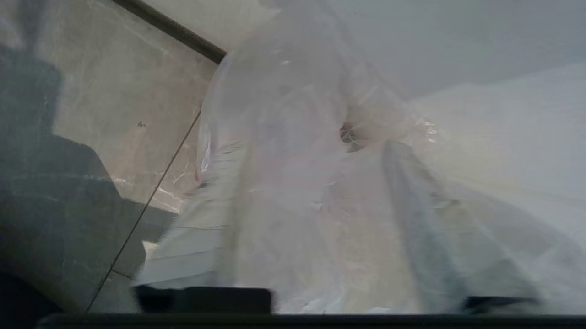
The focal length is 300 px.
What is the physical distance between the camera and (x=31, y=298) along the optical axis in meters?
0.396

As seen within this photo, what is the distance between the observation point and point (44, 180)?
16.96 inches

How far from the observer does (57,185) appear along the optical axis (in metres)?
0.435

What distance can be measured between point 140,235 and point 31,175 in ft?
0.570

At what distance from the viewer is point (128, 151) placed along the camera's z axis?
456mm

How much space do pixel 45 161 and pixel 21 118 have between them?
0.067 meters

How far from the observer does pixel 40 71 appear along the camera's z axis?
1.382 ft

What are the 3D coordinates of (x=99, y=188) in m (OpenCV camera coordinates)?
(-0.298, 0.036, 0.449)

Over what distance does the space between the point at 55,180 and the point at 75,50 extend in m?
0.195

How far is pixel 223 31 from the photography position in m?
0.369

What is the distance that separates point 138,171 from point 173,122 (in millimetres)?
95

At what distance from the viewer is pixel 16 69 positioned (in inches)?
16.32

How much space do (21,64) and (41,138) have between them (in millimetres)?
107

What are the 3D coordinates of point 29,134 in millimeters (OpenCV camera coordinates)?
(-383, -44, 422)

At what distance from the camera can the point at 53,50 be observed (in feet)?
1.389

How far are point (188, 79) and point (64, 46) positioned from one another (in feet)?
0.576

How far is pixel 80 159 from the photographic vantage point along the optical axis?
0.440m

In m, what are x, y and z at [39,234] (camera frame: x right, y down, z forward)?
(-0.378, 0.104, 0.433)
